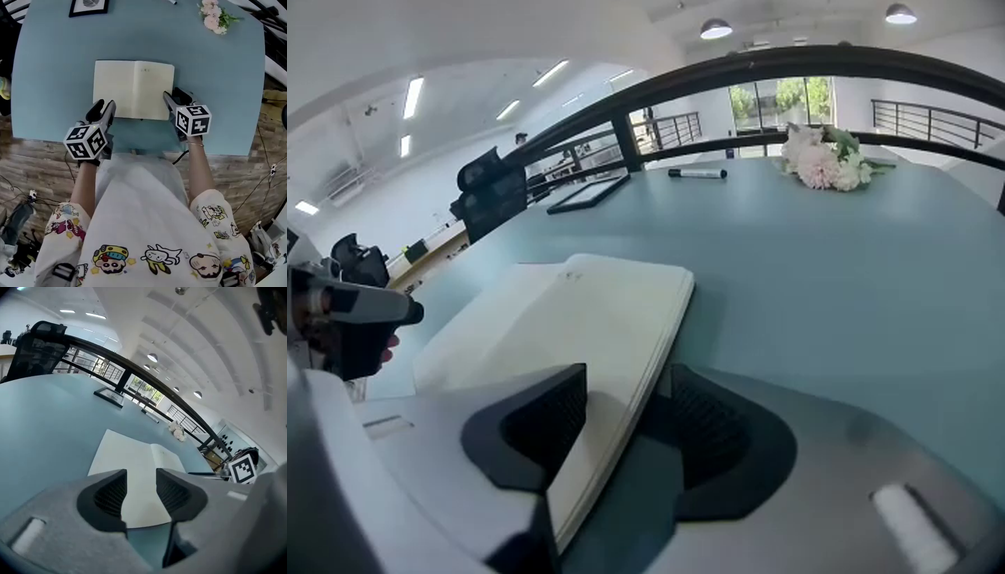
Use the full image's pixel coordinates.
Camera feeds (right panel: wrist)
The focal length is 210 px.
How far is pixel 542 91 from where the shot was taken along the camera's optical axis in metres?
3.513

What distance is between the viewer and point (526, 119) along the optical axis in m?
4.110

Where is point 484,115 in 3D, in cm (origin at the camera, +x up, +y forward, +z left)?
(421.1, 330.3, 399.6)

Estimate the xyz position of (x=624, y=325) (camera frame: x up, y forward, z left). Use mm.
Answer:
(-26, 141, 14)

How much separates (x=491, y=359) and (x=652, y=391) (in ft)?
0.398

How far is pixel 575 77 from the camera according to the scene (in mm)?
3211

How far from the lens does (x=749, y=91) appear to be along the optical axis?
3536mm

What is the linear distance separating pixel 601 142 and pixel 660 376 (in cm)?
415.4

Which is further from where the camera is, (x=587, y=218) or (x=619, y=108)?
(x=619, y=108)

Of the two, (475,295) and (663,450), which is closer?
(663,450)

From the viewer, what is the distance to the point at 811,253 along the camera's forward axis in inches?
6.29

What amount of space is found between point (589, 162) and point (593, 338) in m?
3.558

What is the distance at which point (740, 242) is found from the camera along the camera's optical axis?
19.8 cm

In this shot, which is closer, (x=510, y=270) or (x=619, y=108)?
(x=510, y=270)

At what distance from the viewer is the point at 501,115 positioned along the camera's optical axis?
143.01 inches

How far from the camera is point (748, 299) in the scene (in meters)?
0.146

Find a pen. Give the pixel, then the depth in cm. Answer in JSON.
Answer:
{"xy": [697, 172], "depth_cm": 38.5}

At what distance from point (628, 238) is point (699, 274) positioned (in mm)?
121
